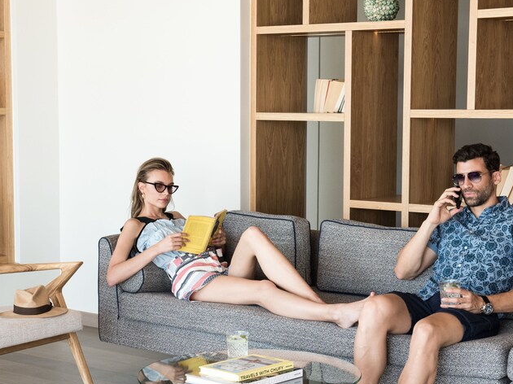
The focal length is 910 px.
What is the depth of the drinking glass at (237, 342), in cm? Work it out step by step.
Endpoints: (237, 330), (237, 357)
True size: about 9.6 cm
Size in pixels = 357 - 330 = 27 px
Distance from the camera = focal length * true size / size in pixels = 910 * 9.6 / 27 = 323.6 cm
